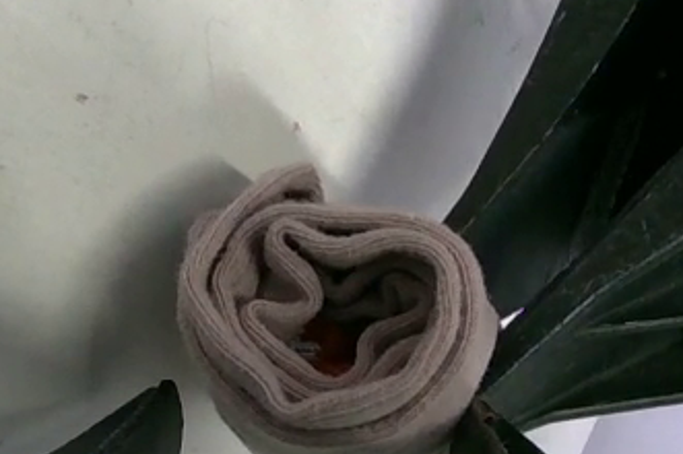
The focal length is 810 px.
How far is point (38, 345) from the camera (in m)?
0.132
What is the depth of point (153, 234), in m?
0.145
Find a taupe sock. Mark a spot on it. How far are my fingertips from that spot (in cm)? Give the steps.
Where the fingertips would meet: at (311, 409), depth ≈ 14.9 cm
Taupe sock: at (339, 327), depth ≈ 13.6 cm
Ahead = object depth - fingertip depth = 13.6 - 14.9 = -1.3 cm
Right of the fingertips ≈ 0.5 cm
Down from the fingertips ≈ -1.5 cm
Distance = sqrt(ahead^2 + right^2 + down^2) = sqrt((-1.3)^2 + 0.5^2 + (-1.5)^2) = 2.0 cm
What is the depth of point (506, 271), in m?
0.184
